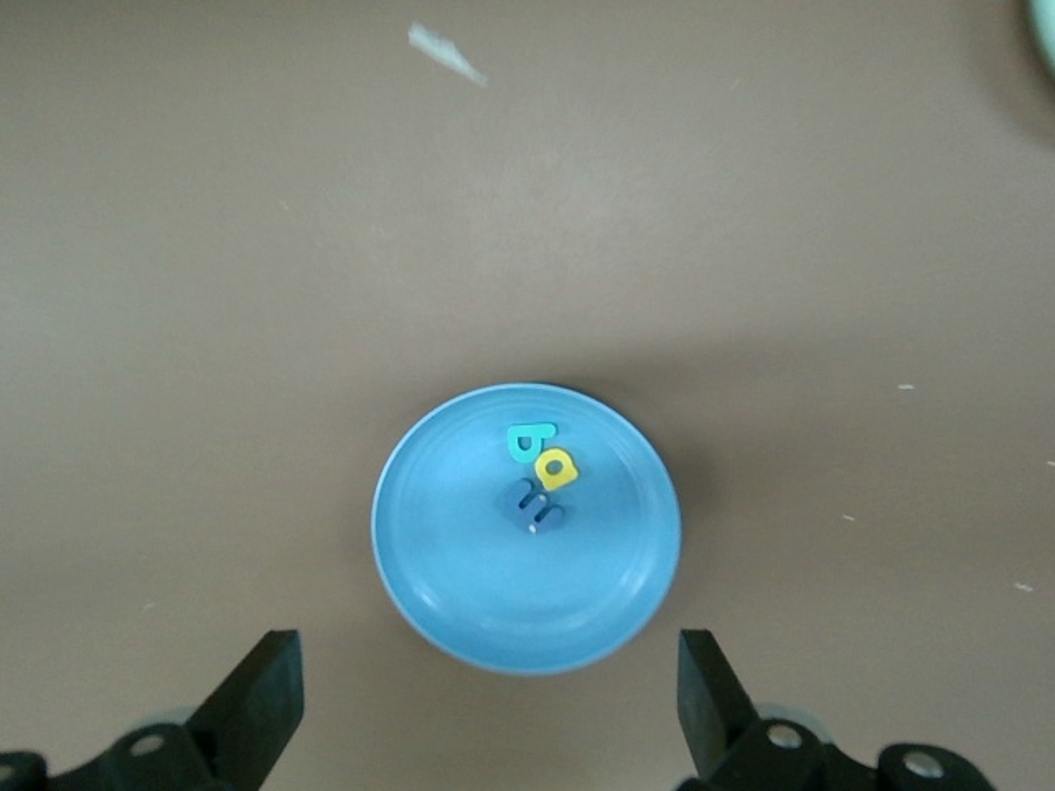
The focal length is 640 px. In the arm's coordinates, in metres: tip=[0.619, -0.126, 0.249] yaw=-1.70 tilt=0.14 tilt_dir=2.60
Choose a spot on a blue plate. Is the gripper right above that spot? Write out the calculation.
Blue plate: pixel (515, 600)
Going straight down, the gripper lands at: (538, 415)
Offset right in the image ≈ -0.017 m
Offset up in the image ≈ -0.129 m
Image right, in the arm's axes = (cos(yaw), sin(yaw)) = (cos(-1.70), sin(-1.70)) = (-0.129, -0.992)
Image up, in the arm's axes = (-sin(yaw), cos(yaw)) = (0.992, -0.129)
Move = offset right · image right + offset up · image up = -0.017 · (-0.129, -0.992) + (-0.129) · (0.992, -0.129) = (-0.126, 0.034) m
Target = tip + move = (0.619, -0.126) + (-0.126, 0.034) = (0.493, -0.092) m
Length of the move = √((-0.126)² + 0.034²) = 0.131 m
Lined up (within 0.02 m)? 0.131 ≥ 0.02, so no
